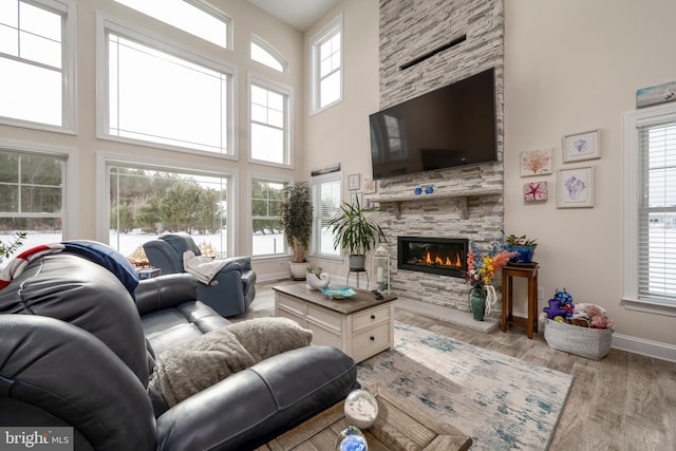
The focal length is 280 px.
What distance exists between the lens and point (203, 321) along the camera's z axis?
187 centimetres

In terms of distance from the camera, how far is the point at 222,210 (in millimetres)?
5000

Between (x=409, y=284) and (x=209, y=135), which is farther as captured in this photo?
(x=209, y=135)

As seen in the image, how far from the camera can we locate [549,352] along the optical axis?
245 cm

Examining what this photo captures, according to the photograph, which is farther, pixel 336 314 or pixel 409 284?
pixel 409 284

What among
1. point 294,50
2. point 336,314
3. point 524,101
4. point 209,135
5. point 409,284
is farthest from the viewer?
point 294,50

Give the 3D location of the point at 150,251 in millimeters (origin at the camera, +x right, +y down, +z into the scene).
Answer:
(-2047, 288, 3049)

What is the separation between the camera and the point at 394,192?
4.25m

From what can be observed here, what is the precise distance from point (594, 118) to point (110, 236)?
582 centimetres

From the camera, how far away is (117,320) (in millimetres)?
747

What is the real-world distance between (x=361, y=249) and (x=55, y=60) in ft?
15.9

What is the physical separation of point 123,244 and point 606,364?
5.57 m

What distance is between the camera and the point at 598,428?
1.56m

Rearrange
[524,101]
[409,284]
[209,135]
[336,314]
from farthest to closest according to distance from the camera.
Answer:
[209,135] > [409,284] > [524,101] > [336,314]

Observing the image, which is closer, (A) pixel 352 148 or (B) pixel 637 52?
(B) pixel 637 52

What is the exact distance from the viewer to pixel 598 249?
263 cm

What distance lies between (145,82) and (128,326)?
4.79 m

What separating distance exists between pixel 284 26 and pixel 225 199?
374 centimetres

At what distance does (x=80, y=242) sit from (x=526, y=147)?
12.3ft

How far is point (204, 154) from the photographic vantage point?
4656 mm

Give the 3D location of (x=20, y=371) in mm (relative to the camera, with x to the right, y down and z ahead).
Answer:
(-566, 260, 498)

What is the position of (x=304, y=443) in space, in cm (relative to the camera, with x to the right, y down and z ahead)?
(-8, 55, 71)

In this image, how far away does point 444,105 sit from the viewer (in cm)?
350
